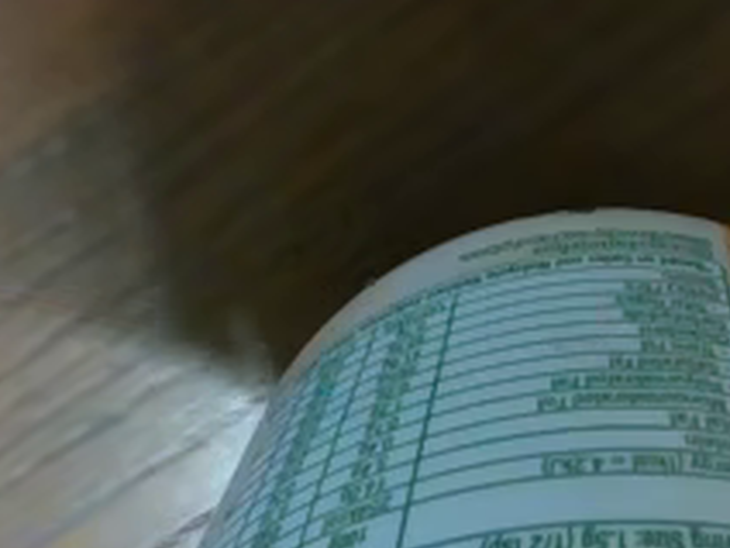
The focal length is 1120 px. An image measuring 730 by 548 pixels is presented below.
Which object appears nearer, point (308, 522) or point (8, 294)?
point (308, 522)

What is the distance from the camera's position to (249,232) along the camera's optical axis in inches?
4.59

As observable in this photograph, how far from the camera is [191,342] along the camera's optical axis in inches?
4.79

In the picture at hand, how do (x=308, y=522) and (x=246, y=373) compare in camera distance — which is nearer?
(x=308, y=522)

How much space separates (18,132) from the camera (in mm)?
116

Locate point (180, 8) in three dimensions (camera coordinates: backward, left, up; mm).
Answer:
(-110, 17, 25)

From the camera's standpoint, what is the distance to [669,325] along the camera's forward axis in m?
0.083

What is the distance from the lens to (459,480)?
2.86 inches

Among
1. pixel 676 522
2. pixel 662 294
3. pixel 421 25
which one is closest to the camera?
pixel 676 522

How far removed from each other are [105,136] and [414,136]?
0.098ft

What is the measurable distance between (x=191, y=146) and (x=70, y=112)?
0.012 m

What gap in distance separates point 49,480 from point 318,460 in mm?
56

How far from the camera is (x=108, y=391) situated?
0.125 metres

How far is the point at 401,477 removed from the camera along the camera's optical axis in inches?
2.97

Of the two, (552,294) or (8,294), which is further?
(8,294)

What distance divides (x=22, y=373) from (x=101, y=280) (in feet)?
0.045

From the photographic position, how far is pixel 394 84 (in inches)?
4.31

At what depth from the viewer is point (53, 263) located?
120mm

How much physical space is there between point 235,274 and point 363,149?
0.019 metres

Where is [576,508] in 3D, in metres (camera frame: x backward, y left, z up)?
(-0.067, -0.013, -0.014)

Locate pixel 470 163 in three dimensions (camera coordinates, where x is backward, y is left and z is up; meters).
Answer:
(-0.111, -0.011, 0.011)

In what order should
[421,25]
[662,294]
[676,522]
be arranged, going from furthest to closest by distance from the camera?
[421,25]
[662,294]
[676,522]
